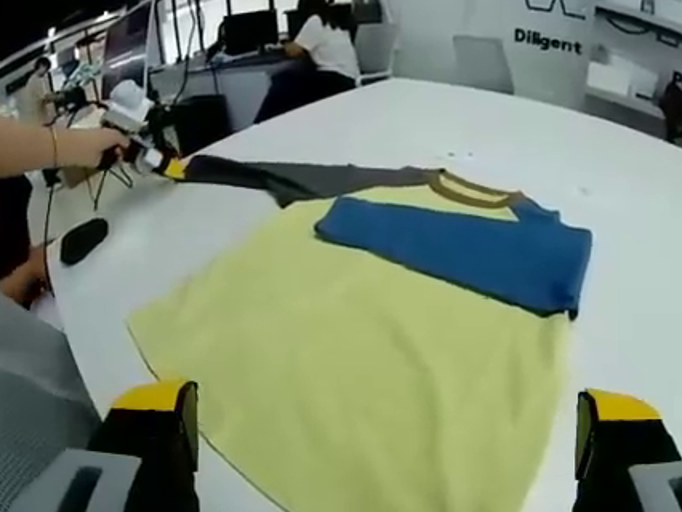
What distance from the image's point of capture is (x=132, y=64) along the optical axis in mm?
549

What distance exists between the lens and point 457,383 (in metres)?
0.220

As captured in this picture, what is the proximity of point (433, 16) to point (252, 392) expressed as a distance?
103.02 inches

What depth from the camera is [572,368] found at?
0.208 m

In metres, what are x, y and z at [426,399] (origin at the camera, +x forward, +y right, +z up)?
(0.214, 0.057, -0.100)

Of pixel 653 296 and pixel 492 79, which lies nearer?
pixel 653 296

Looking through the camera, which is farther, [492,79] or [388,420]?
[492,79]

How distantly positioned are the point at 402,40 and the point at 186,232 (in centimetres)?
241.6

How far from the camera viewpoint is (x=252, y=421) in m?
0.213

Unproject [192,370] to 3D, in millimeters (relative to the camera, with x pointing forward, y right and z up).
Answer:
(249, -123, -94)

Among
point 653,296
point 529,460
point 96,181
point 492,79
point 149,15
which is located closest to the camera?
point 529,460

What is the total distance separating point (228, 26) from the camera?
217.7 cm

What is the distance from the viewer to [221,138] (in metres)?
2.387

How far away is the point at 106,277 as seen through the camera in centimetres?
35.5

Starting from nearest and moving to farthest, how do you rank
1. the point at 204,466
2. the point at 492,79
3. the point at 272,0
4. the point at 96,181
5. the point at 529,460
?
1. the point at 529,460
2. the point at 204,466
3. the point at 96,181
4. the point at 492,79
5. the point at 272,0

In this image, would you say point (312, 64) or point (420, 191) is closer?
point (420, 191)

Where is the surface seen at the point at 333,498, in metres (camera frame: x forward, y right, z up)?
(0.167, -0.009, -0.148)

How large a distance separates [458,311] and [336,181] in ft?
0.887

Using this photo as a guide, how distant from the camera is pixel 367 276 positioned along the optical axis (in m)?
0.316

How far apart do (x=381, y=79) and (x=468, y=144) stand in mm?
1638

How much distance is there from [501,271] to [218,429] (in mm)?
280

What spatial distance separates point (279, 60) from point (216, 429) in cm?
225.4

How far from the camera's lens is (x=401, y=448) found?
18.9 cm
